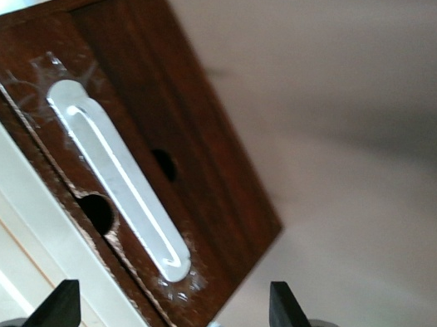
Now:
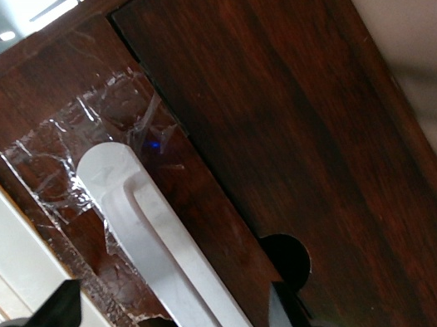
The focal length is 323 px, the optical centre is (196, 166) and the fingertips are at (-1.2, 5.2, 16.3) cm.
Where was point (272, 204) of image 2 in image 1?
[156, 132]
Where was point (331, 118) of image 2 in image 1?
[182, 90]
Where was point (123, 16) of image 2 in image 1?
[76, 15]
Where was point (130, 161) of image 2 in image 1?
[82, 92]
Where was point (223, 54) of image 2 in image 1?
[128, 48]
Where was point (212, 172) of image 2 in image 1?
[124, 109]
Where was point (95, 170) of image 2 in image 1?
[62, 94]
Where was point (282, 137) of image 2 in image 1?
[160, 96]
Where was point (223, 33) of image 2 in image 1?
[128, 37]
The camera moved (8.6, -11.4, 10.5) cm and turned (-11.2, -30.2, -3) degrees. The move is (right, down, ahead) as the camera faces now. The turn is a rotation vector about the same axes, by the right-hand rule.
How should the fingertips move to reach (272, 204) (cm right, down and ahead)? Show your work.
Match in image 1: (156, 132)
Lens distortion: small
Corrected for the turn = (156, 132) rotated by (11.2, 30.2, 3) degrees = (341, 61)
Disparity in y = 61 - 204 = -143 px
Pixels from centre = 61 - 166 = -105 px
Depth = (focal length × move down - pixels from centre × move ahead) / disparity = (323 × (-11.4) - (-105) × 10.5) / (-143) = (-3682.2 - (-1102.5)) / (-143) = -2579.7 / (-143) = 18.0 cm
Right of the camera = (x - centre x) × depth / focal length = (272 - 196) × 18.0 / 323 = 4.2 cm
Down from the camera = (y - centre y) × depth / focal length = (204 - 166) × 18.0 / 323 = 2.1 cm
Offset = (right, down, depth) - fingertips = (4.2, 2.1, 18.0) - (-1.2, 5.2, 16.3) = (5.4, -3.1, 1.7) cm
Between the fingers? no
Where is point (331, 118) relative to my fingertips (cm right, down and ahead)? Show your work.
Match in image 1: (182, 90)
Lens distortion: small
Corrected for the turn = (182, 90) rotated by (11.2, 30.2, 3) degrees = (380, 6)
Disparity in y = 6 - 118 = -112 px
Pixels from centre = 6 - 166 = -160 px
Depth = (focal length × move down - pixels from centre × move ahead) / disparity = (323 × (-11.4) - (-160) × 10.5) / (-112) = (-3682.2 - (-1680)) / (-112) = -2002.2 / (-112) = 17.9 cm
Right of the camera = (x - centre x) × depth / focal length = (331 - 196) × 17.9 / 323 = 7.5 cm
Down from the camera = (y - centre y) × depth / focal length = (118 - 166) × 17.9 / 323 = -2.7 cm
Offset = (right, down, depth) - fingertips = (7.5, -2.7, 17.9) - (-1.2, 5.2, 16.3) = (8.7, -7.9, 1.6) cm
Between the fingers? no
